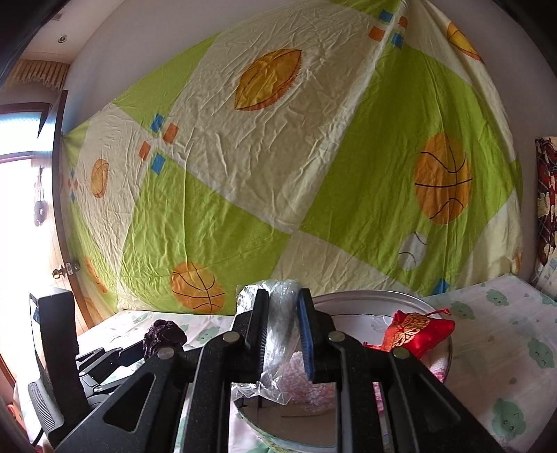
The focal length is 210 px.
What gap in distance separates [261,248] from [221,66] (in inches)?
15.50

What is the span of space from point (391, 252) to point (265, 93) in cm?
37.0

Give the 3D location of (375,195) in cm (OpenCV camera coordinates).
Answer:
(16.6, -7.8, 34.6)

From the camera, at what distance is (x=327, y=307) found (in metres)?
0.354

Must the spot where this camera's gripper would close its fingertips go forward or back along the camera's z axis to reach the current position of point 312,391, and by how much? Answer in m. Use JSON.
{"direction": "forward", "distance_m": 0.033}

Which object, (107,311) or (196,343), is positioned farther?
(107,311)

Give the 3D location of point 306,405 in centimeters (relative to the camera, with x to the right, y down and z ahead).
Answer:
(2.4, 15.9, 16.0)

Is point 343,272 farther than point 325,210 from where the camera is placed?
Yes

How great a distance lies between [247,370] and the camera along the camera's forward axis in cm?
6.7

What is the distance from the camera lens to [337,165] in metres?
0.331

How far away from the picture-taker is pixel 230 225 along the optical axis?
0.391 m

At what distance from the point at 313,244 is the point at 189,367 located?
339 millimetres

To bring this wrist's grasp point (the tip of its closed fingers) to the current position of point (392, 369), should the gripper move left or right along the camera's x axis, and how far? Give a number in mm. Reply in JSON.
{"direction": "right", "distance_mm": 39}

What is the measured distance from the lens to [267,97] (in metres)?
0.321

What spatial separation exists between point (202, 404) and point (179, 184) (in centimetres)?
42.9

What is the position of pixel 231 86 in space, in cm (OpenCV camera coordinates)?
(-9.6, -29.6, 32.8)

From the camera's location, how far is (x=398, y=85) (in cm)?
26.8

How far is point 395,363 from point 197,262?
42.9cm

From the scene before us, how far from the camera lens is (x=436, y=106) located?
0.258m

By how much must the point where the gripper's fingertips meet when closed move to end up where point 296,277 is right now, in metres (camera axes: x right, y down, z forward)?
(0.030, 0.039, 0.289)

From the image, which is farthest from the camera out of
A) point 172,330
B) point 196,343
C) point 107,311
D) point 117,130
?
point 107,311

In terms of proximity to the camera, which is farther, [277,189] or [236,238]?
[236,238]

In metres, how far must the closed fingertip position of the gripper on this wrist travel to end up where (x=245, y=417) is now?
0.186

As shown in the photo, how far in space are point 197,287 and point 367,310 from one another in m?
0.363

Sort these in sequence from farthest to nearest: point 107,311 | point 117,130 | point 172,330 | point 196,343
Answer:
point 107,311, point 117,130, point 196,343, point 172,330

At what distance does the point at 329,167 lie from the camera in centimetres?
33.1

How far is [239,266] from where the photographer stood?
0.419 meters
